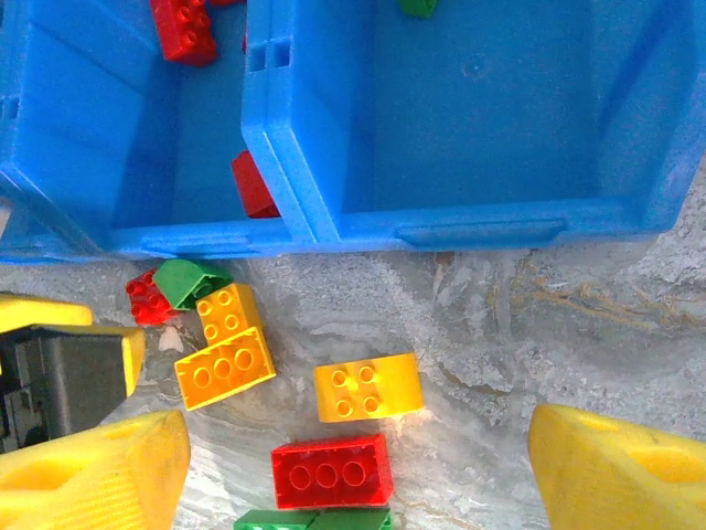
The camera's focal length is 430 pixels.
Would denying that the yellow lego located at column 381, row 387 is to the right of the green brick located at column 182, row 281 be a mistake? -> yes
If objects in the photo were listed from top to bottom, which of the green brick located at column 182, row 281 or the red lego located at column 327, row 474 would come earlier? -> the green brick
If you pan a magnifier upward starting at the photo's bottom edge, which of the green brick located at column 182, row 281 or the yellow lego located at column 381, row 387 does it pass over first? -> the yellow lego
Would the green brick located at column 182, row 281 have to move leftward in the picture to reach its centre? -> no
